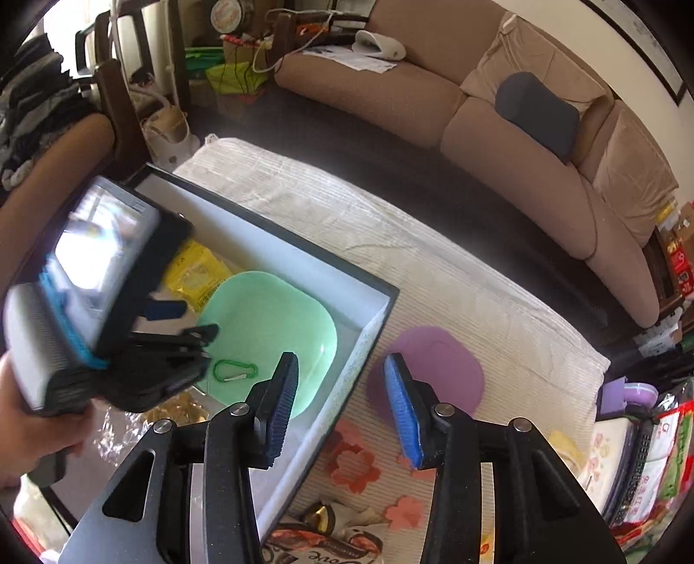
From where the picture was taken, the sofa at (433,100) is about 25.5 in away.
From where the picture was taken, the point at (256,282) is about 9.3 in away.
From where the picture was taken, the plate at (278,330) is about 9.3 in away.
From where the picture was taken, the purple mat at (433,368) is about 10.1 in away.
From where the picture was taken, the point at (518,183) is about 23.9 in away.
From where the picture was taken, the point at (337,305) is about 9.7 in away.
